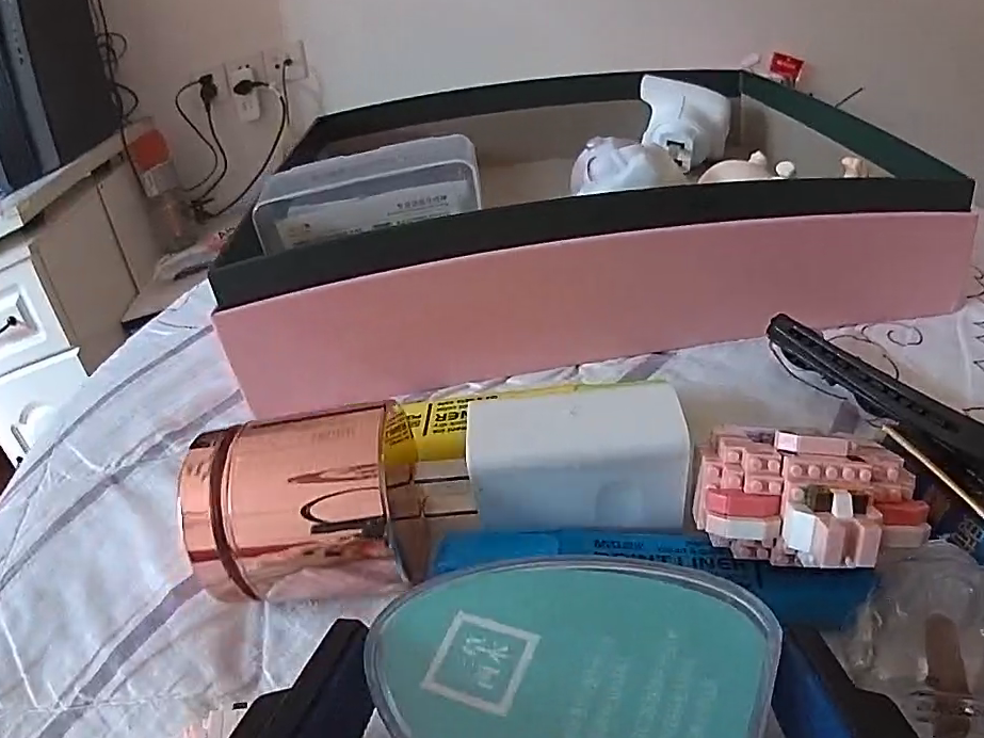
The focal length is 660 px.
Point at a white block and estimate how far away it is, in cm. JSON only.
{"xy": [577, 456], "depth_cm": 14.0}
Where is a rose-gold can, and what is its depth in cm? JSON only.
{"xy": [287, 501], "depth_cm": 13.1}
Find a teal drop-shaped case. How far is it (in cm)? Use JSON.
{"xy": [577, 721], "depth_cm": 9.5}
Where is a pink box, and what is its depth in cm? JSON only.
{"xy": [594, 287], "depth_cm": 20.4}
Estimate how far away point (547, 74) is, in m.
1.182
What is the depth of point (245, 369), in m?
0.198
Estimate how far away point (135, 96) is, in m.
0.993
